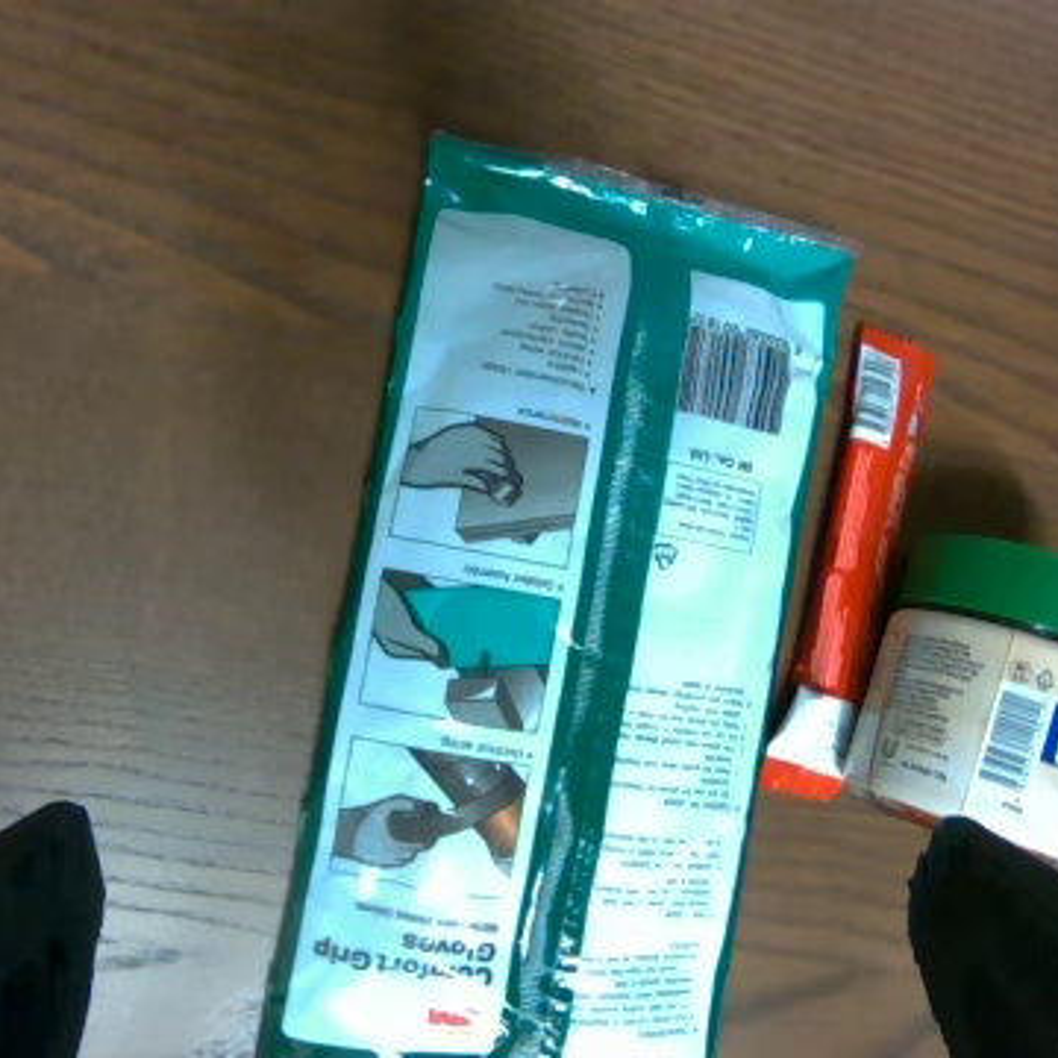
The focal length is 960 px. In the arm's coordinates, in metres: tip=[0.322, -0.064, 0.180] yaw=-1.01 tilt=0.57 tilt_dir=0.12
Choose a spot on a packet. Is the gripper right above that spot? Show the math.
Packet: at (506, 915)
Going straight down, the gripper lands at: (342, 684)
Error right in the picture ≈ 0.046 m
Error up in the picture ≈ -0.066 m
Picture right, in the arm's axes = (cos(yaw), sin(yaw)) = (cos(-1.01), sin(-1.01)) = (0.532, -0.847)
Picture up, in the arm's axes = (-sin(yaw), cos(yaw)) = (0.847, 0.532)
Move = error right × picture right + error up × picture up = 0.046 × (0.532, -0.847) + (-0.066) × (0.847, 0.532) = (-0.031, -0.074) m
Target = tip + move = (0.322, -0.064) + (-0.031, -0.074) = (0.291, -0.138) m
Distance to move = √((-0.031)² + (-0.074)²) = 0.080 m
Lined up (within 0.02 m)? 0.080 ≥ 0.02, so no
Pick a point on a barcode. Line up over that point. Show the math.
Barcode: at (736, 365)
Going straight down, the gripper lands at: (342, 684)
Error right in the picture ≈ 0.116 m
Error up in the picture ≈ 0.096 m
Picture right, in the arm's axes = (cos(yaw), sin(yaw)) = (cos(-1.01), sin(-1.01)) = (0.532, -0.847)
Picture up, in the arm's axes = (-sin(yaw), cos(yaw)) = (0.847, 0.532)
Move = error right × picture right + error up × picture up = 0.116 × (0.532, -0.847) + 0.096 × (0.847, 0.532) = (0.143, -0.047) m
Target = tip + move = (0.322, -0.064) + (0.143, -0.047) = (0.465, -0.111) m
Distance to move = √(0.143² + (-0.047)²) = 0.151 m
Lined up before the move (within 0.02 m)? 0.151 ≥ 0.02, so no
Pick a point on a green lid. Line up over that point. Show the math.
Green lid: at (1024, 586)
Going straight down, the gripper lands at: (342, 684)
Error right in the picture ≈ 0.186 m
Error up in the picture ≈ 0.029 m
Picture right, in the arm's axes = (cos(yaw), sin(yaw)) = (cos(-1.01), sin(-1.01)) = (0.532, -0.847)
Picture up, in the arm's axes = (-sin(yaw), cos(yaw)) = (0.847, 0.532)
Move = error right × picture right + error up × picture up = 0.186 × (0.532, -0.847) + 0.029 × (0.847, 0.532) = (0.124, -0.142) m
Target = tip + move = (0.322, -0.064) + (0.124, -0.142) = (0.446, -0.206) m
Distance to move = √(0.124² + (-0.142)²) = 0.189 m
Lined up before the move (within 0.02 m)? 0.189 ≥ 0.02, so no
